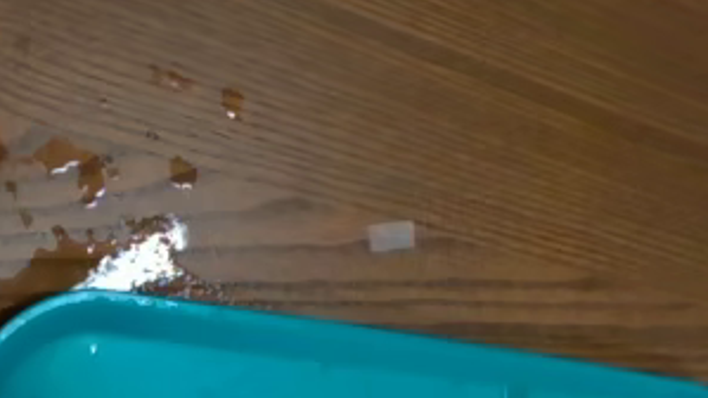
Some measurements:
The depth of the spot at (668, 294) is 0.454 m.
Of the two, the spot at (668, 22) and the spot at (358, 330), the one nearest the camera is the spot at (358, 330).
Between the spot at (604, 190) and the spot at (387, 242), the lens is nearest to the spot at (387, 242).
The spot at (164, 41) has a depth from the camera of 0.306 m.
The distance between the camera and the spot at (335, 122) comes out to 0.346 m.
